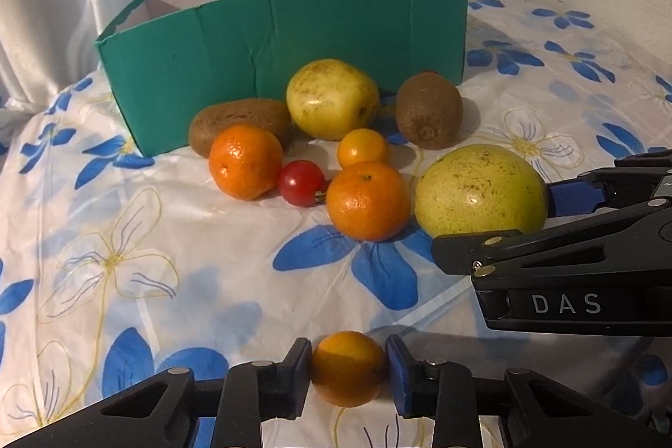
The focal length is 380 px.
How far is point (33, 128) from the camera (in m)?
0.358
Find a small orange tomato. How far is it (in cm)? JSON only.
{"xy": [347, 366], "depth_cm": 12.9}
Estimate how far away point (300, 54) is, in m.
0.245
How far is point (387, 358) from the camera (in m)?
0.135
